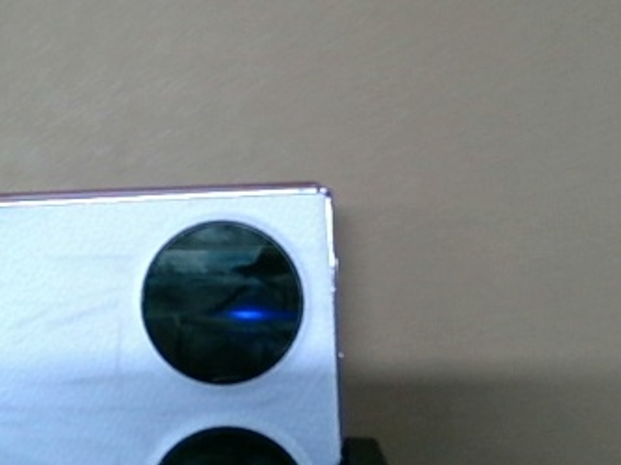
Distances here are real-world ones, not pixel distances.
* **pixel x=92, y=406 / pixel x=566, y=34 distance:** 13.9 cm.
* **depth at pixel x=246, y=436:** 13.8 cm.
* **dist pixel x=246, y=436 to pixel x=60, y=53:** 10.1 cm.
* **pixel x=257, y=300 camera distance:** 14.1 cm.
